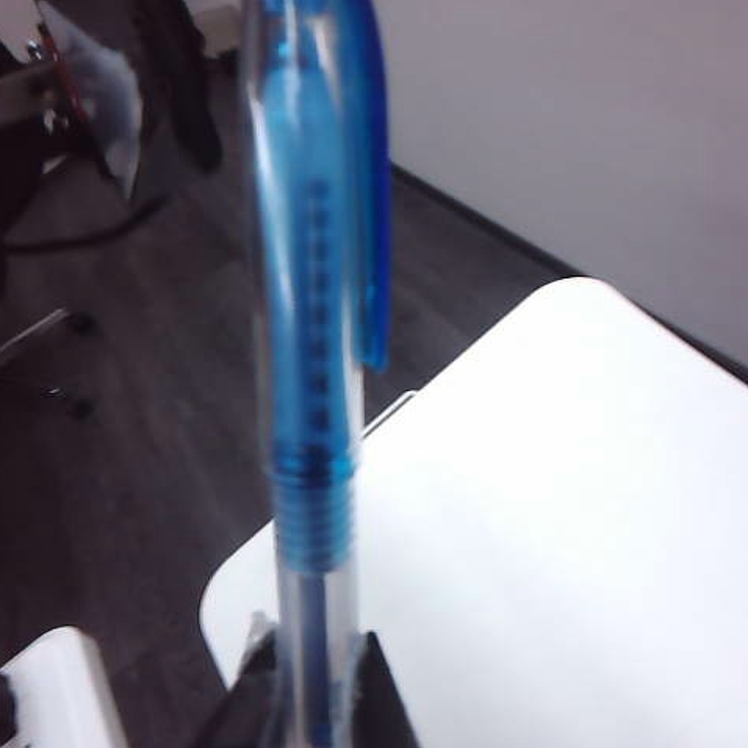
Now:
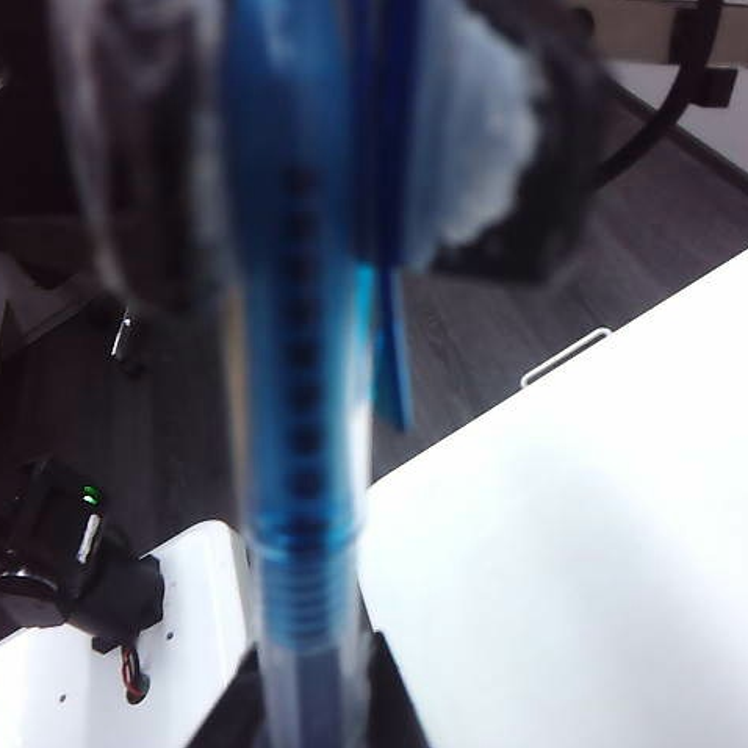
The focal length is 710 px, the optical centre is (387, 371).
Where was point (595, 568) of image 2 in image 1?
[422, 596]
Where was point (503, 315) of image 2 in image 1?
hidden
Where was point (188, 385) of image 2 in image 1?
[29, 506]
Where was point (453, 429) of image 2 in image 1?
hidden
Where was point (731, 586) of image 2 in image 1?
[529, 587]
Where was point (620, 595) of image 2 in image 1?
[444, 614]
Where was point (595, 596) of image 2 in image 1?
[424, 620]
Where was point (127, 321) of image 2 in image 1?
out of view
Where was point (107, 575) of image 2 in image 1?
out of view
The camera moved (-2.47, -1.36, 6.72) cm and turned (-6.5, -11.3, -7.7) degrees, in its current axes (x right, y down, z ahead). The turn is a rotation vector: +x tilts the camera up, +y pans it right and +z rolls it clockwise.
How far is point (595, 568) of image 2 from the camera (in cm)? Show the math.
Match in image 1: (422, 596)
Lens distortion: small
With the camera's turn undone = (422, 596) rotated by (6.5, 11.3, 7.7) degrees = (537, 527)
Disparity in x = 537 - 595 = -58 px
Pixels from centre = 537 - 387 = 150 px
Depth = (focal length * move right - pixels from centre * move ahead) / disparity = (710 * (-2.47) - 150 * 6.72) / (-58) = (-1753.7 - 1008) / (-58) = -2761.7 / (-58) = 47.6 cm
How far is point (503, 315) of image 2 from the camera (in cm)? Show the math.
Match in image 1: hidden, so can't triangulate
Depth by eye ≈ 170.6 cm
